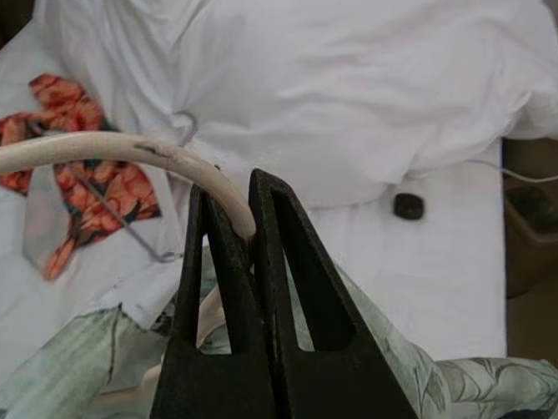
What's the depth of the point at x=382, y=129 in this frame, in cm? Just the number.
96.2
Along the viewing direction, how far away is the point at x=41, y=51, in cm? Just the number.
122.9
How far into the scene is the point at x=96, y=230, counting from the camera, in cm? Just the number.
93.9
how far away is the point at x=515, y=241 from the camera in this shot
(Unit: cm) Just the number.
153.8
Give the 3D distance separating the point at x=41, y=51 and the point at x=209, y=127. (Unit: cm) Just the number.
57.0
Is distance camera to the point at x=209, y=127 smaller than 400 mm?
Nope.
